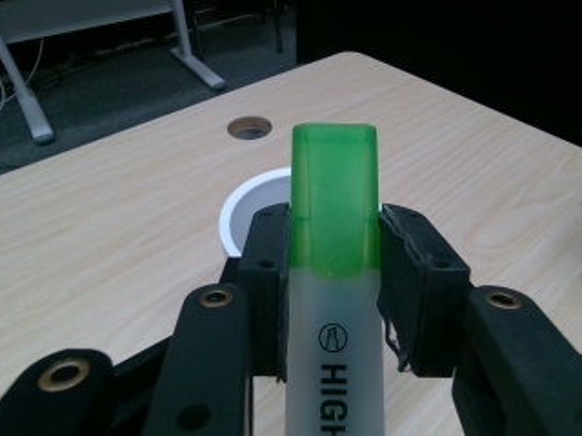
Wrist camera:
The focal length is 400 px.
Query: Taking depth into account, what's the distance between point (x=115, y=19) and the small round logo at (x=331, y=335)?
A: 2085mm B: 3758mm C: 1157mm D: 642mm
Result: A
Query: Need depth of the small round logo at (x=331, y=335) from the camera.
A: 58mm B: 92mm
Result: B
Query: Is point (x=120, y=48) further away from the camera than point (x=126, y=340)?
A: No B: Yes
Result: B
Query: Estimate how far point (x=6, y=82) lies from point (x=204, y=222) in the physical scene.
A: 2098mm B: 1353mm
Result: A
Query: I need to know: is point (x=204, y=222) over 200mm from the camera?
A: Yes B: No
Result: A
